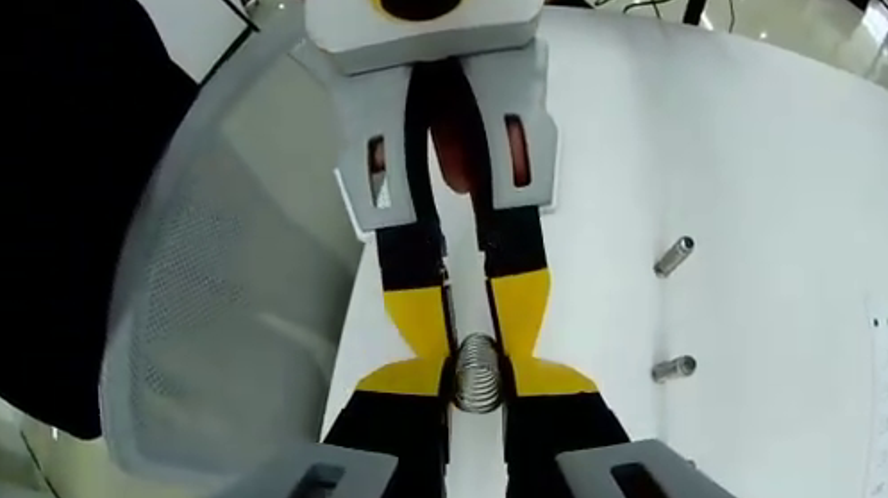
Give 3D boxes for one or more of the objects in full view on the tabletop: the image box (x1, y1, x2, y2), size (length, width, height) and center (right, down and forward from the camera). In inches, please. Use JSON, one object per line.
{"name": "small metal cylinder", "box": [652, 355, 697, 384], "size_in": [0.6, 0.5, 2.2], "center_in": [6.4, 3.8, 9.2]}

